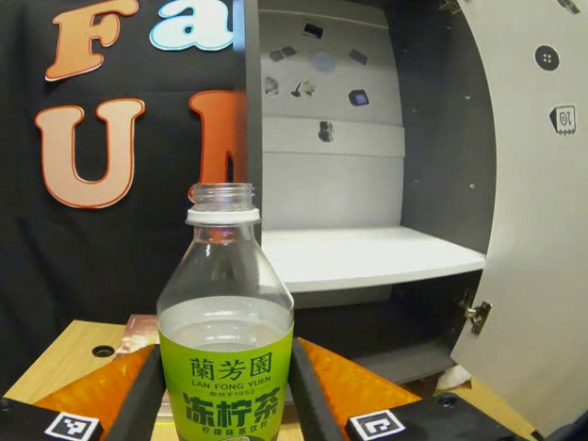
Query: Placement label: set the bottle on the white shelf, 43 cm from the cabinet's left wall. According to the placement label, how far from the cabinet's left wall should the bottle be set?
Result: 43 cm
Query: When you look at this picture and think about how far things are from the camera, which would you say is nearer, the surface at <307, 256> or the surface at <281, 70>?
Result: the surface at <307, 256>
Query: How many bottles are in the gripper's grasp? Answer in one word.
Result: One
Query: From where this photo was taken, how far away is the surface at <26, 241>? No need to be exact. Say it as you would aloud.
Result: sixty-two centimetres
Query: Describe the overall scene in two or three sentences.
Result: A gripper with orange fingers holds a clear plastic bottle with a bright green label in front of an open cabinet with a white shelf. To the left, large decorative letters hang on a black backdrop. Small stickers or pictures decorate the cabinet's back panel and its open door.
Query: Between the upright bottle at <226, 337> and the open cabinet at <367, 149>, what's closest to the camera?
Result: the upright bottle
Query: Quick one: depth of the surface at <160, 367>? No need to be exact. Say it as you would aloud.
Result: twelve centimetres
